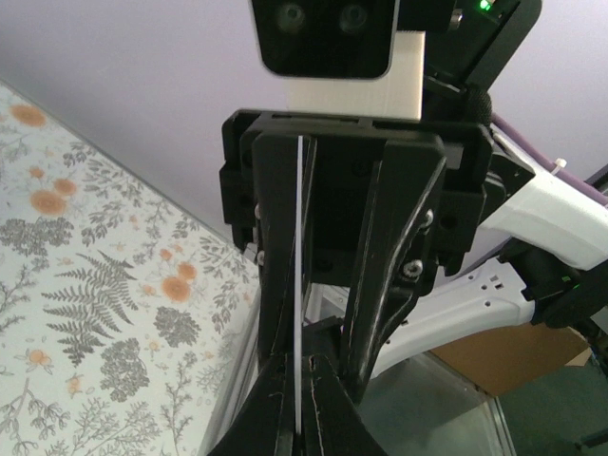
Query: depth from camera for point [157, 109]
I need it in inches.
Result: 26.3 in
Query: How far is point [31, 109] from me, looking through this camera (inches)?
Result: 23.8 in
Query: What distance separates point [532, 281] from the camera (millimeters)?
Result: 421 mm
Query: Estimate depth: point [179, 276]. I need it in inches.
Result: 22.5 in
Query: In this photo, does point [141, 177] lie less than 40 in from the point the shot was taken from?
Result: yep
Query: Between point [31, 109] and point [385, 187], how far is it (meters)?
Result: 0.671 m
